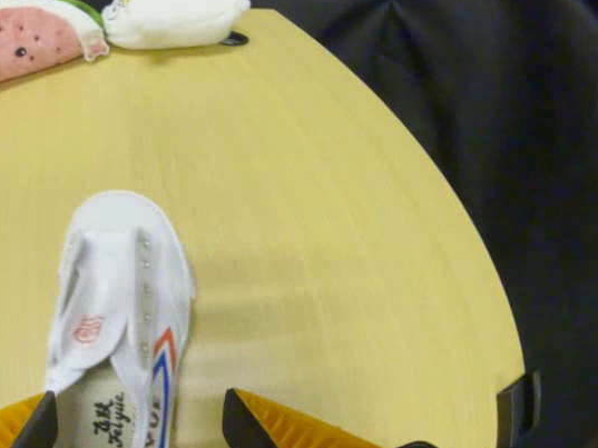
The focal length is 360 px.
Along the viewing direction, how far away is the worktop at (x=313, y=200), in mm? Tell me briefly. The estimated depth of the worktop at (x=313, y=200) from the camera is 331mm.
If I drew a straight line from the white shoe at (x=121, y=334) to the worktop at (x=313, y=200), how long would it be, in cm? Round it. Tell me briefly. The distance separating the white shoe at (x=121, y=334) and the worktop at (x=313, y=200) is roughly 22cm.
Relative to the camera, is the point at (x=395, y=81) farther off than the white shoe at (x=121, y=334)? Yes.
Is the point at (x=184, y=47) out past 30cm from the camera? Yes.
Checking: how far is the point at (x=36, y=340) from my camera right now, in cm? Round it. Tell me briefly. In camera coordinates, the point at (x=36, y=340) has a depth of 18cm.
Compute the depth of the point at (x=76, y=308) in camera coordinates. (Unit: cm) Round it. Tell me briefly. Seen from the camera, the point at (x=76, y=308) lies at a depth of 15cm.
